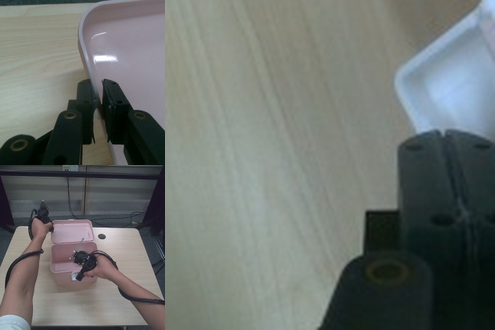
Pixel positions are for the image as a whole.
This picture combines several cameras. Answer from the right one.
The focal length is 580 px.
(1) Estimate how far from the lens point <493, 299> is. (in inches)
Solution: 3.3 inches
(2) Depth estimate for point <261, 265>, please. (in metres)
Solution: 0.231 metres
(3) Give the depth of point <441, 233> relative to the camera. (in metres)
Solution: 0.085 metres
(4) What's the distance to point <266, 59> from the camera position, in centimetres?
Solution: 22.8 centimetres
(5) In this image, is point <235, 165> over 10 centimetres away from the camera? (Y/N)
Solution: Y
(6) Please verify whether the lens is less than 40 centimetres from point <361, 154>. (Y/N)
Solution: Y
